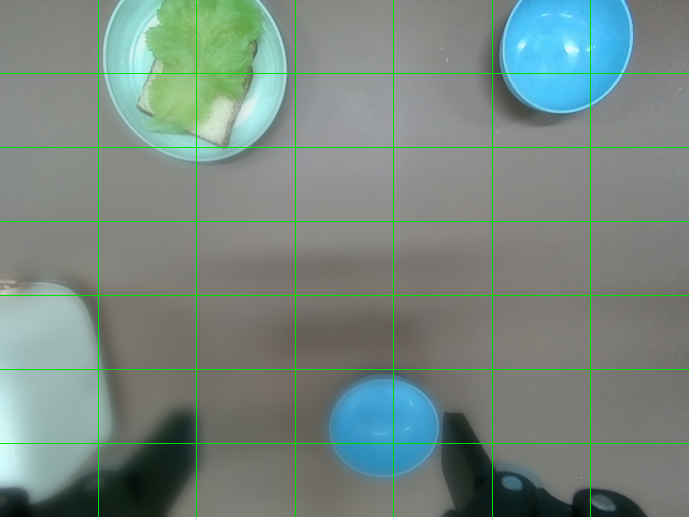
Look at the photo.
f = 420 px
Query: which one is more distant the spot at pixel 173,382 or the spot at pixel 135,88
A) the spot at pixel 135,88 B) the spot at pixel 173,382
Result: B)
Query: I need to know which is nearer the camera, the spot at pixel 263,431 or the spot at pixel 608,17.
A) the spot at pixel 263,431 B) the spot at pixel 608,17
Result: B)
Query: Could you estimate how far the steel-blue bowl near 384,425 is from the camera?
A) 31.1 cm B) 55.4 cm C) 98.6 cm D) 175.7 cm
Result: B)
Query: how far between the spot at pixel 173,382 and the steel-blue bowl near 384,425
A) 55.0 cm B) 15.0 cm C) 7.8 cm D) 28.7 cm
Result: D)
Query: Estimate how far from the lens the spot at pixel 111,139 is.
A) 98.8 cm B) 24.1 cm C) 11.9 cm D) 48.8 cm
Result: D)
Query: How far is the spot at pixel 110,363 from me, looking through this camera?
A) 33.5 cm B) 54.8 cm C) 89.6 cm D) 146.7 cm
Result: B)
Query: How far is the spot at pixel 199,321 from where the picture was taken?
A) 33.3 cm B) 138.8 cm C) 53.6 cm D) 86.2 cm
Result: C)
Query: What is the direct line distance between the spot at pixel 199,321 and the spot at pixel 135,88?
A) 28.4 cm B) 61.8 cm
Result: A)
